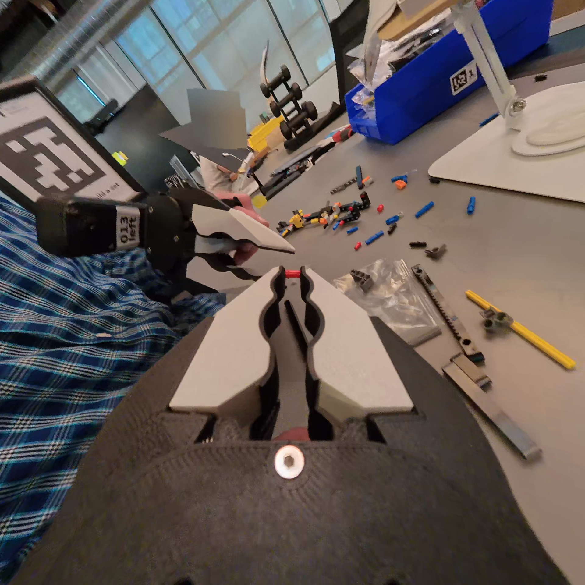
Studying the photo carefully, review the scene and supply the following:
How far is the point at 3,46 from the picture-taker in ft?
9.802

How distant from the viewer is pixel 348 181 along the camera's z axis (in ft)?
1.576

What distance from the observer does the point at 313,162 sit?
2.575ft

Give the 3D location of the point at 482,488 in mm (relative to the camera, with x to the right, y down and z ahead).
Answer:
(38, 39, 49)

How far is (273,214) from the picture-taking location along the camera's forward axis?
0.623 metres

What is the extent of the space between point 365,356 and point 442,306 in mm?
140

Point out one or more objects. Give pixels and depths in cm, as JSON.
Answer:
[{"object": "yellow axle", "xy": [522, 329], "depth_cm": 14.8}, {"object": "grey table", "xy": [474, 240], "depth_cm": 21.8}, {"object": "part-built assembly", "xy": [326, 215], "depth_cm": 38.9}, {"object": "blue bin", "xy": [427, 88], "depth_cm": 42.0}, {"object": "black toothed rack", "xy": [443, 313], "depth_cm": 18.1}, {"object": "plaid-shirted person", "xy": [63, 316], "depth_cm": 23.2}]

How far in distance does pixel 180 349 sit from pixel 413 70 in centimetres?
54.7

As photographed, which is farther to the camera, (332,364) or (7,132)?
(7,132)

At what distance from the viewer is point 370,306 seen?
233mm

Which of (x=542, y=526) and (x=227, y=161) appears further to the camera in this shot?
(x=227, y=161)

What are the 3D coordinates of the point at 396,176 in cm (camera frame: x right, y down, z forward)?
(16.3, -18.3, 38.6)

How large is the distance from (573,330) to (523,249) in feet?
0.249

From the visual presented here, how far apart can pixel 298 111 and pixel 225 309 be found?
4.458 feet

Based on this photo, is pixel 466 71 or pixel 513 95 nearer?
pixel 513 95

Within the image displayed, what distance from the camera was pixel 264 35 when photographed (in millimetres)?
3970

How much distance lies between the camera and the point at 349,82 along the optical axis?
4.093ft

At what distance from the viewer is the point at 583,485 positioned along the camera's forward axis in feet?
0.337
